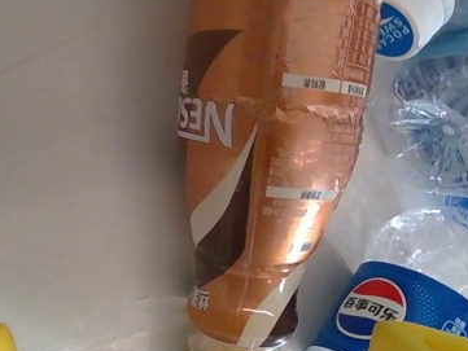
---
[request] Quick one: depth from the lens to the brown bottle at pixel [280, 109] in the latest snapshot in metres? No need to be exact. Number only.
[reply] 0.14
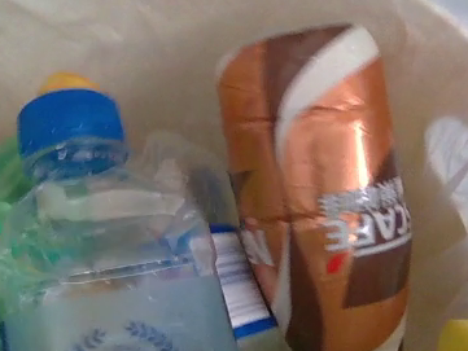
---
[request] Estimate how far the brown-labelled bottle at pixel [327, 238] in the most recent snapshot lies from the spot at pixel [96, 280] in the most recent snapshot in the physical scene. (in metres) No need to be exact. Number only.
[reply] 0.07
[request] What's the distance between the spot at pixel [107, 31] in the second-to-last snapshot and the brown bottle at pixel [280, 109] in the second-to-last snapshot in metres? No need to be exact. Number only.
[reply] 0.07
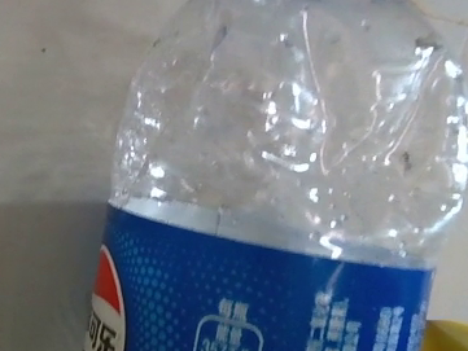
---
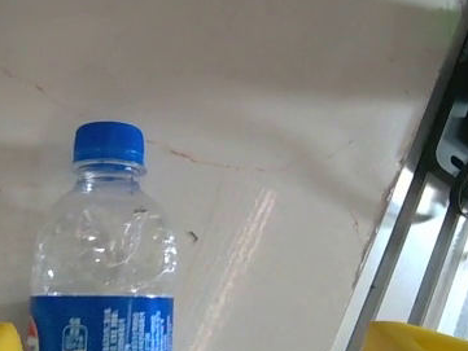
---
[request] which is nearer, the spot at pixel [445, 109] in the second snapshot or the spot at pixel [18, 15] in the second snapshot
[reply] spot at pixel [445, 109] in the second snapshot
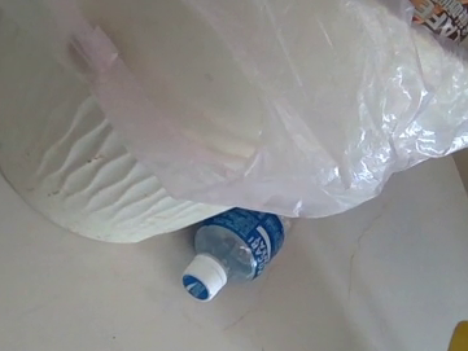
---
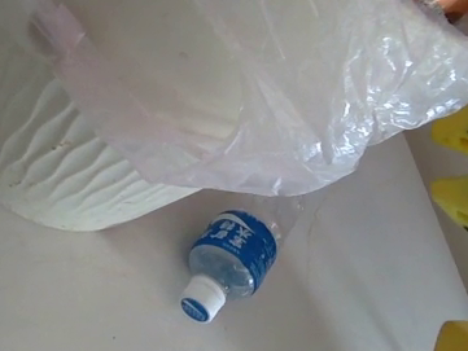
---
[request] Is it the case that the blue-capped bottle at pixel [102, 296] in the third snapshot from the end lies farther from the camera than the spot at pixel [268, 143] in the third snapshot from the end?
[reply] Nope.
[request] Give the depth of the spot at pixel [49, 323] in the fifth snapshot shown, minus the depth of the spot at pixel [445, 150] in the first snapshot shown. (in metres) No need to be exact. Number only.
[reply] 0.13
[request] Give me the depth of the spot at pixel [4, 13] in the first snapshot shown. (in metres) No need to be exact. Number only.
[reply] 0.15
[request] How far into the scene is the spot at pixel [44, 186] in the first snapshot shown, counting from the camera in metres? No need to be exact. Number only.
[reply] 0.16
